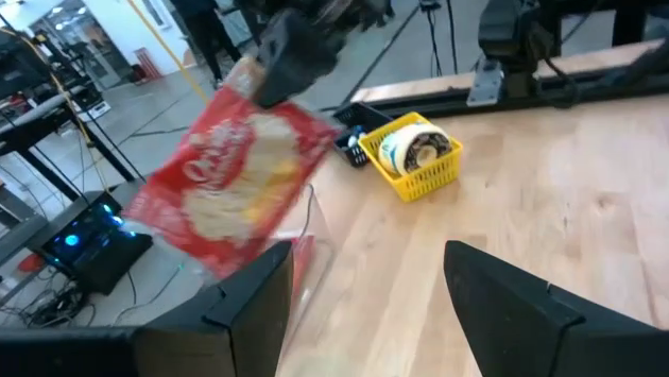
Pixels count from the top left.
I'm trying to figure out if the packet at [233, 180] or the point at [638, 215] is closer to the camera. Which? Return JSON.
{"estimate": "packet at [233, 180]"}

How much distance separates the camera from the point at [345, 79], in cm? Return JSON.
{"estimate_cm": 357.9}

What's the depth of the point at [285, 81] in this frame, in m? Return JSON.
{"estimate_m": 0.286}

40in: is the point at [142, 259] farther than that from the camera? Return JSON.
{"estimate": true}

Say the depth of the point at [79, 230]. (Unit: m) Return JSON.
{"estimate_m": 2.090}

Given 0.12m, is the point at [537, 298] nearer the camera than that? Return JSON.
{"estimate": true}

